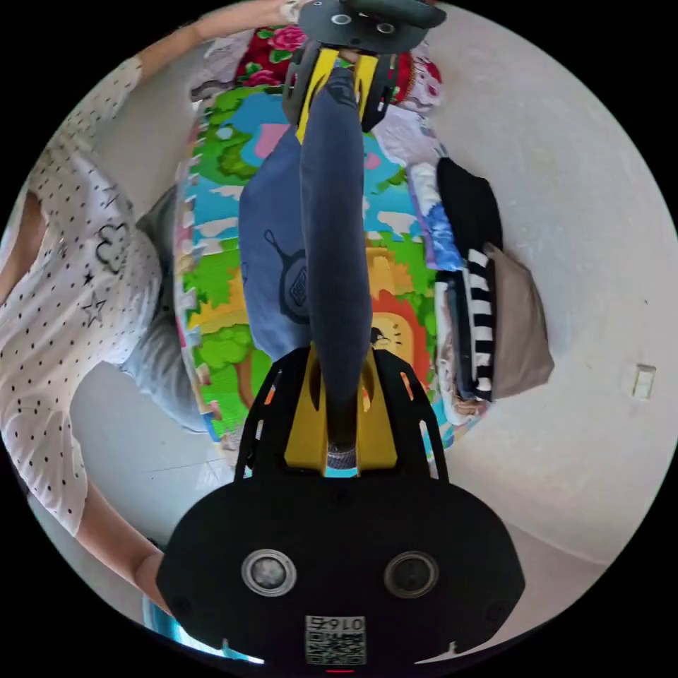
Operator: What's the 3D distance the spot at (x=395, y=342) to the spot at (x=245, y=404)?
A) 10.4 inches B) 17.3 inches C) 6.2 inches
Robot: B
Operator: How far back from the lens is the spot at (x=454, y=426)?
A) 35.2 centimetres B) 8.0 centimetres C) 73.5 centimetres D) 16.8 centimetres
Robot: C
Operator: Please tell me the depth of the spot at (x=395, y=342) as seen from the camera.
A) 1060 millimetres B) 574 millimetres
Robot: B
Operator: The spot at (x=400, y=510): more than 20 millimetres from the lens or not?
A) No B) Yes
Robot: B
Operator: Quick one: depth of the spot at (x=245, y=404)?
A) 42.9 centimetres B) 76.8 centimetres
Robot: A
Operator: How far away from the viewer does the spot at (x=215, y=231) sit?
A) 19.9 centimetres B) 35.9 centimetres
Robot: B
